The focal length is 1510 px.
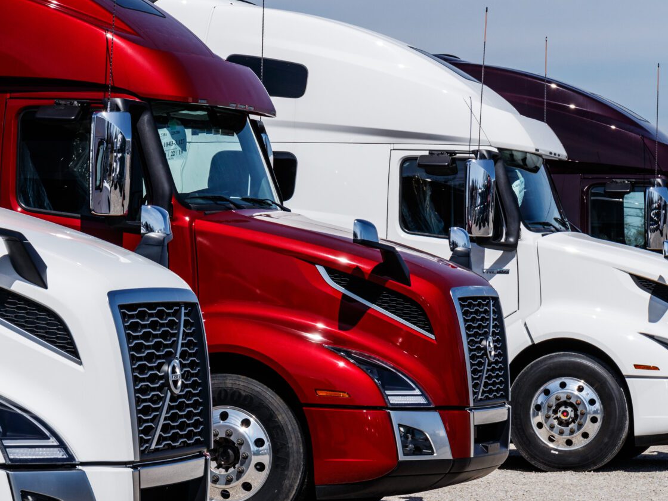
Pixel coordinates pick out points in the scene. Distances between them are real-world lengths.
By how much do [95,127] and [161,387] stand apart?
2295 mm

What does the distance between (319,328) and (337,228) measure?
0.99 meters

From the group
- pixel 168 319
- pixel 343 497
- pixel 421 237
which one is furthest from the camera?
pixel 421 237

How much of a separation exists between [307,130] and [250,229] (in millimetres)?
3225

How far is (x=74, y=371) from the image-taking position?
5.92 m

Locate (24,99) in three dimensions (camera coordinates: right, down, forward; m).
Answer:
(-1.98, -0.96, 9.64)

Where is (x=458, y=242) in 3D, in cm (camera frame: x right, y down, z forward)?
(93, -6, 1132)

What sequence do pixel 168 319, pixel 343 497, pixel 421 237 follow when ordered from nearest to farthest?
1. pixel 168 319
2. pixel 343 497
3. pixel 421 237

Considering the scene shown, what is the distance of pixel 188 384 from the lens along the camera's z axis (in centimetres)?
658

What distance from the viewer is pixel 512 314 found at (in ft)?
42.6

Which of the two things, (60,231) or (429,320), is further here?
(429,320)

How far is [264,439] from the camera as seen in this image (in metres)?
9.32

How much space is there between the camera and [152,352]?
20.7ft

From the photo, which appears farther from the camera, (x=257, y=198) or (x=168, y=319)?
(x=257, y=198)

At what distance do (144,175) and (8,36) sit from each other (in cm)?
130

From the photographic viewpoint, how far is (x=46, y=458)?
5812mm

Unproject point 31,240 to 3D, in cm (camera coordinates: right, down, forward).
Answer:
(-125, -4, 626)

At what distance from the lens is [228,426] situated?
9.37 metres

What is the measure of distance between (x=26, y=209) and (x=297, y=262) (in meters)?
1.75

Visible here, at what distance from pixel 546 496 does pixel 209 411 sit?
5242 millimetres

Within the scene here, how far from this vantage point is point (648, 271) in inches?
512

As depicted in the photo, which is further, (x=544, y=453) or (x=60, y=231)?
(x=544, y=453)

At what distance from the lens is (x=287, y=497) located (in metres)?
9.23
